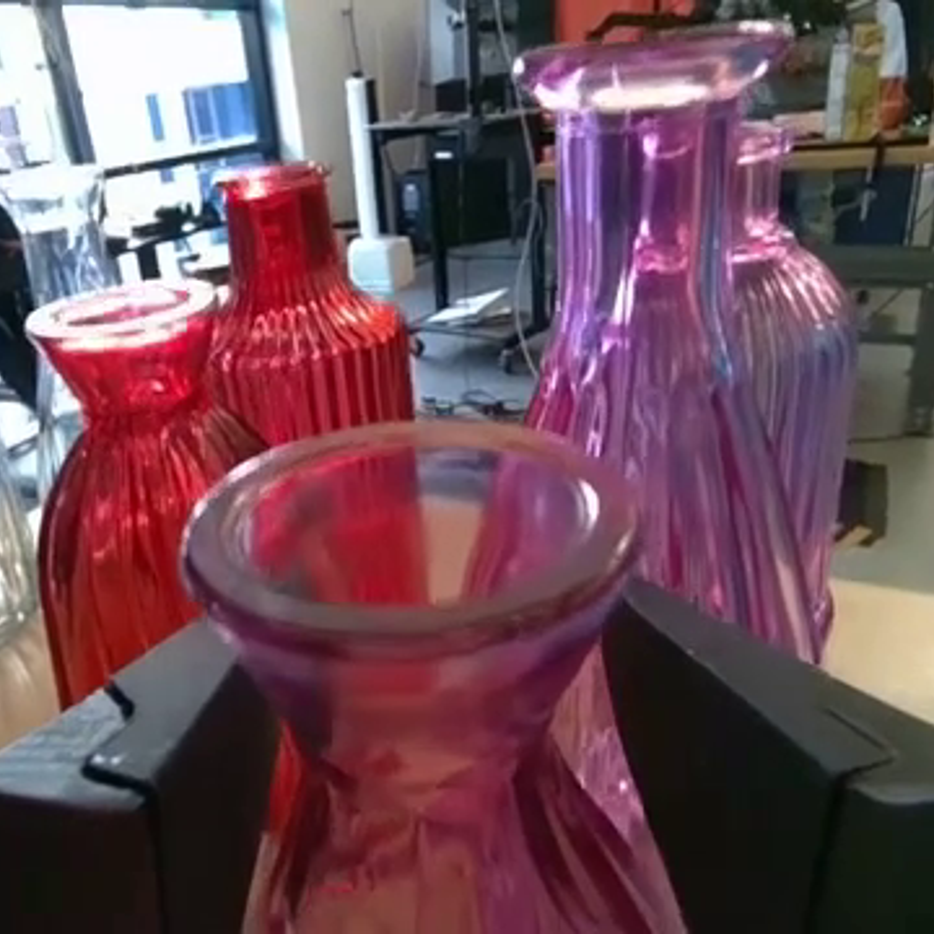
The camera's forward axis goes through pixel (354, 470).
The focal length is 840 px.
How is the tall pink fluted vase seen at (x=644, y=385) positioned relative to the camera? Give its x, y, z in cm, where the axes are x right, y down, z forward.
(4.0, -1.2, 12.3)

